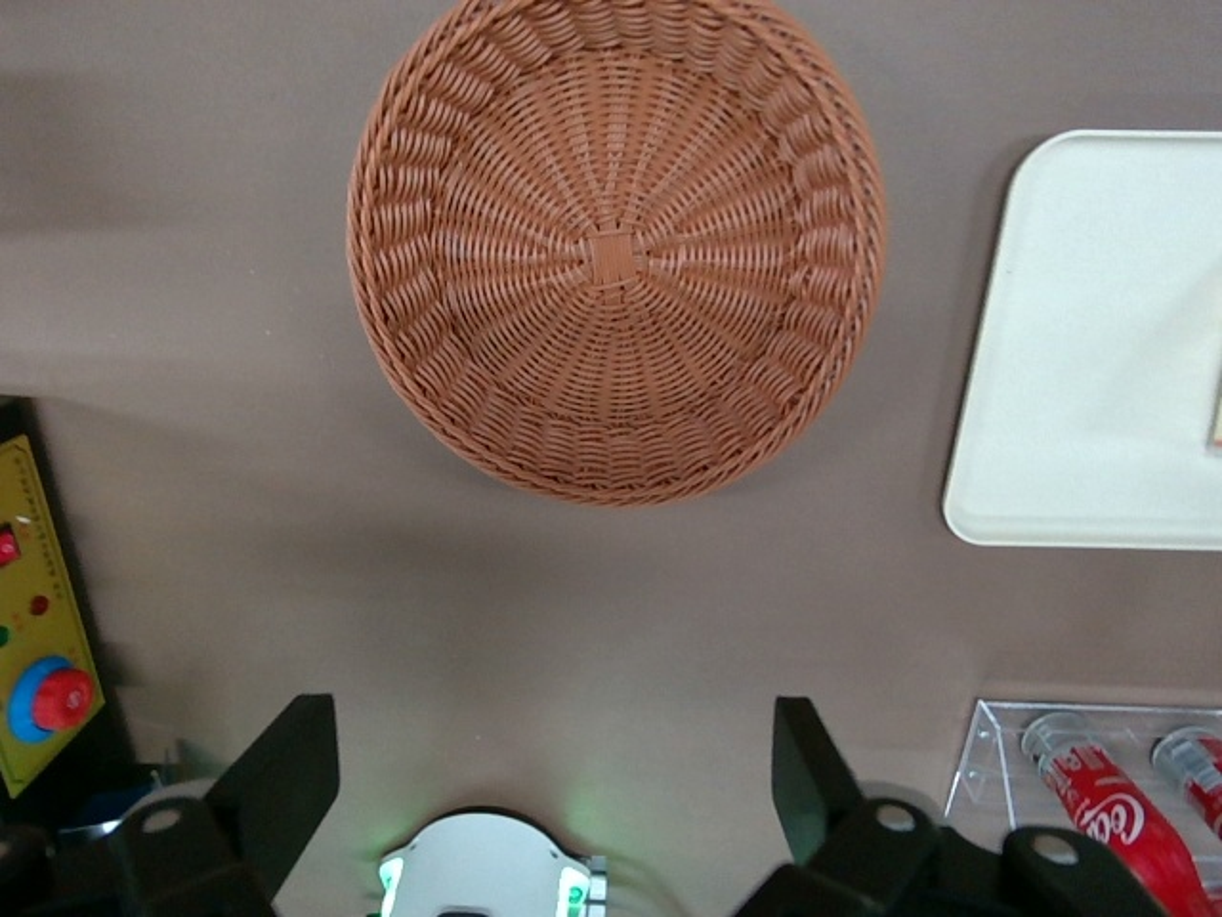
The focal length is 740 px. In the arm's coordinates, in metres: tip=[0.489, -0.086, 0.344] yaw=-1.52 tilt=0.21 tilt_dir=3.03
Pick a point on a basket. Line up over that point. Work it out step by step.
Basket: pixel (615, 251)
Where the gripper would land: (611, 360)
Gap right in the image ≈ 0.003 m
Gap up in the image ≈ 0.067 m
Image right, in the arm's axes = (cos(yaw), sin(yaw)) = (cos(-1.52), sin(-1.52)) = (0.051, -0.999)
Image up, in the arm's axes = (-sin(yaw), cos(yaw)) = (0.999, 0.051)
Move = gap right × image right + gap up × image up = 0.003 × (0.051, -0.999) + 0.067 × (0.999, 0.051) = (0.067, 0.000) m
Target = tip + move = (0.489, -0.086) + (0.067, 0.000) = (0.556, -0.086) m
Length of the move = √(0.067² + 0.000²) = 0.067 m
Lined up already (within 0.02 m)? 0.067 ≥ 0.02, so no
